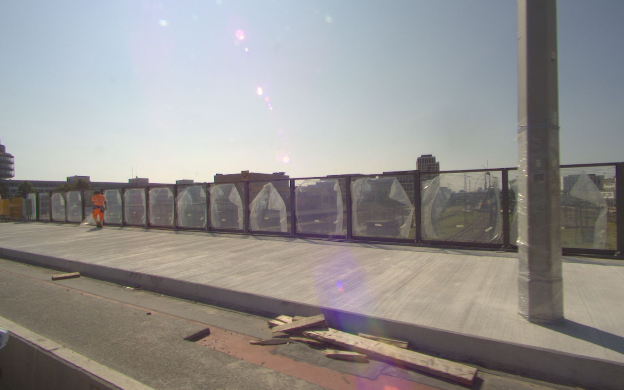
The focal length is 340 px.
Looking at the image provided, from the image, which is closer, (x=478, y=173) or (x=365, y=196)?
(x=478, y=173)

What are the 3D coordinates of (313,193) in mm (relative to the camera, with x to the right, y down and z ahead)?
(25, -41, 10623)

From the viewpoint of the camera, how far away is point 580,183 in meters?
7.13

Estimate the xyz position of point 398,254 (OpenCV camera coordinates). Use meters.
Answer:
(1.93, 1.28, 7.55)

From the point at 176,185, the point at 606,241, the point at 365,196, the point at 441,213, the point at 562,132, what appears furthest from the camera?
the point at 176,185

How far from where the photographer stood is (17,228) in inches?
636

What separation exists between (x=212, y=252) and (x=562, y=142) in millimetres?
7289

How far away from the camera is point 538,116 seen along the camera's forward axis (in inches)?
144

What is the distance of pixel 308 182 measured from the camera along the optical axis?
34.9ft

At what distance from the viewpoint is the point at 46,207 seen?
864 inches

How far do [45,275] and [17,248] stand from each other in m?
3.64

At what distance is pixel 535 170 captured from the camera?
3.69m

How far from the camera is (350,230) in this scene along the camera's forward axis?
32.3ft

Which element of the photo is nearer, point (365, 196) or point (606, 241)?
point (606, 241)

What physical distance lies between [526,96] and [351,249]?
17.3 ft

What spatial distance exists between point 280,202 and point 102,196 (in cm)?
992

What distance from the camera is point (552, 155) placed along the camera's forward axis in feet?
11.9

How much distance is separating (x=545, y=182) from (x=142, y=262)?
7.32m

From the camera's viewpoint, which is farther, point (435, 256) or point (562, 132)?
point (435, 256)

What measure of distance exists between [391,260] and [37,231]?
15.2 m

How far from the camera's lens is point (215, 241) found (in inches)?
398

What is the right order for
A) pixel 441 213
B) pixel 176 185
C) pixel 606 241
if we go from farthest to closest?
pixel 176 185 → pixel 441 213 → pixel 606 241

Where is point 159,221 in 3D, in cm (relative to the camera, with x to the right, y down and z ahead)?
(-674, 114, 1481)
